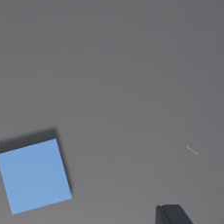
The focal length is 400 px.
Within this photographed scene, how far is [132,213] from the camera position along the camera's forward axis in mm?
334

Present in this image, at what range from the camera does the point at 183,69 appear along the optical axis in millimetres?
346

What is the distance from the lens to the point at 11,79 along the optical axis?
323 millimetres

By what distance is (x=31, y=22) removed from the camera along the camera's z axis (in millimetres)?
327

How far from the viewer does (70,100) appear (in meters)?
0.330

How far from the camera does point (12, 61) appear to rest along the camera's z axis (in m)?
0.324

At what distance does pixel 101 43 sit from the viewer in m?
0.336
